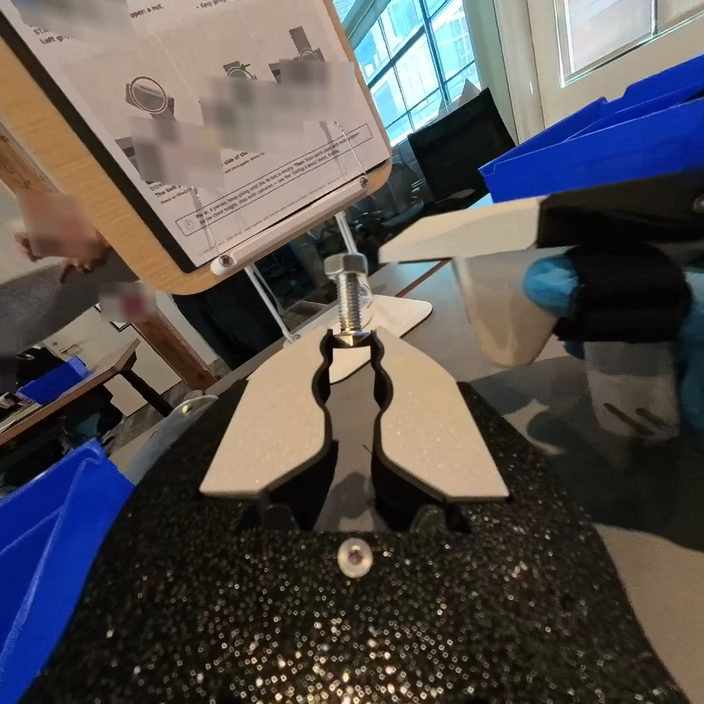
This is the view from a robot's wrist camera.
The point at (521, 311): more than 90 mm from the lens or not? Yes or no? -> yes
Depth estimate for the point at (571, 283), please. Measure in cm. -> 9.4 cm
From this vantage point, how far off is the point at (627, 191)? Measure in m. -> 0.082 m
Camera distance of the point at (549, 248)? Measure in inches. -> 3.9 in
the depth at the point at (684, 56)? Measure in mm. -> 2418 mm
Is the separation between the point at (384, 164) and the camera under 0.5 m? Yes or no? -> yes
